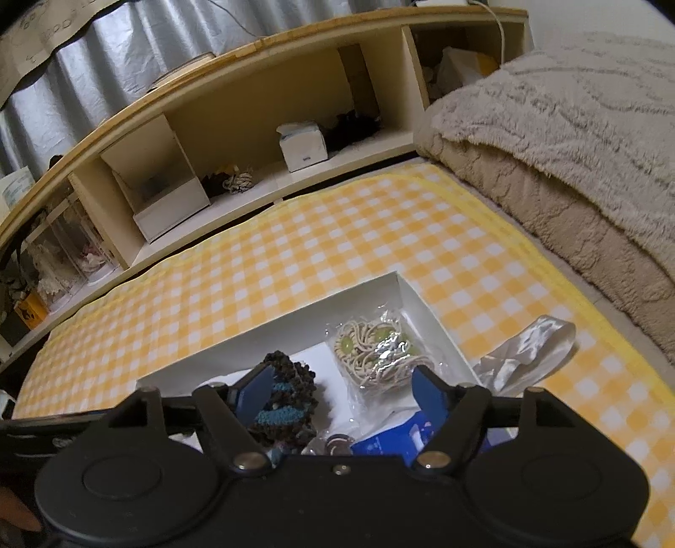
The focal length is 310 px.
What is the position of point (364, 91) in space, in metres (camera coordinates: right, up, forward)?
(0.052, 0.529, 0.702)

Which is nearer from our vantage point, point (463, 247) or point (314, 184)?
point (463, 247)

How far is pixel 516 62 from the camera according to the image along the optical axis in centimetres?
29.6

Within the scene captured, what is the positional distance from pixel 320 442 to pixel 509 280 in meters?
0.255

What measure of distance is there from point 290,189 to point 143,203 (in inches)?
15.35

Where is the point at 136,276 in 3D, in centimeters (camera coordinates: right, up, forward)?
(-44.6, 3.5, 56.4)

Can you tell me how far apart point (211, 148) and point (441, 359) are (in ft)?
2.365

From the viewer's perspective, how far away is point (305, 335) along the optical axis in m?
0.311

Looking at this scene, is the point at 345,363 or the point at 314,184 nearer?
the point at 345,363

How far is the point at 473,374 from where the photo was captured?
198 millimetres

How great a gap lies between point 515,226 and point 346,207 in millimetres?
262

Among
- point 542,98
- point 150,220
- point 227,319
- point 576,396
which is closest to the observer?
point 576,396

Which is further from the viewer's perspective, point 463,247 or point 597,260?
point 463,247

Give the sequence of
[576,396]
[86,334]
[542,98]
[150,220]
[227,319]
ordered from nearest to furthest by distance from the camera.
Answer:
1. [576,396]
2. [542,98]
3. [227,319]
4. [86,334]
5. [150,220]

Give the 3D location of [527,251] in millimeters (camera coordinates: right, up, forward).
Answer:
(220, 49, 332)

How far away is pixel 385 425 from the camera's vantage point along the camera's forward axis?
23.9cm

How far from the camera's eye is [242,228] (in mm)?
539

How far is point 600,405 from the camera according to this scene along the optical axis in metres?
0.185

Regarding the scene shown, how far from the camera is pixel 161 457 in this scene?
0.163 feet

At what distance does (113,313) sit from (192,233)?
228mm

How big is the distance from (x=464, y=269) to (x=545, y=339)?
0.445 ft

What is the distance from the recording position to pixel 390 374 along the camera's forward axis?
0.784 ft

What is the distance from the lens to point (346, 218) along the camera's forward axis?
0.471 metres
